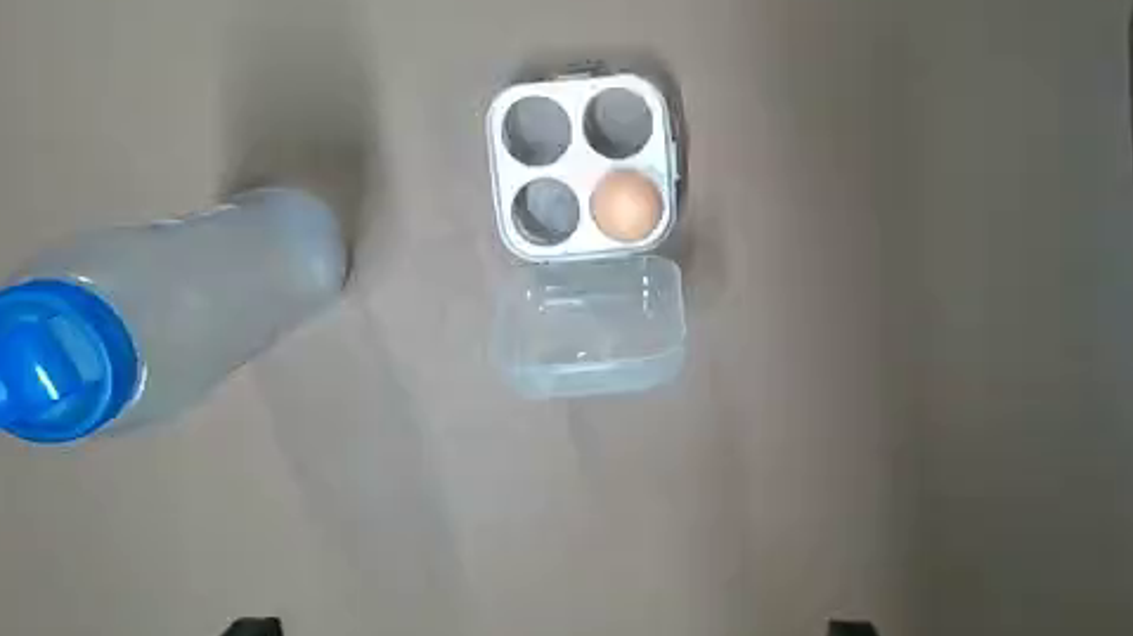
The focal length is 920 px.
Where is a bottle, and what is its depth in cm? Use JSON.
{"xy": [124, 322], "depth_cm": 35.9}
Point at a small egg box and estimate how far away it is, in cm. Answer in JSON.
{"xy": [566, 133], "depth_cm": 53.1}
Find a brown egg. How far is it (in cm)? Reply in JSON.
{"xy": [630, 199], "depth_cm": 50.9}
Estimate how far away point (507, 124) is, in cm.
52.5
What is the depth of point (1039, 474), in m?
0.594
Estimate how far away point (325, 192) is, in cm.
56.5
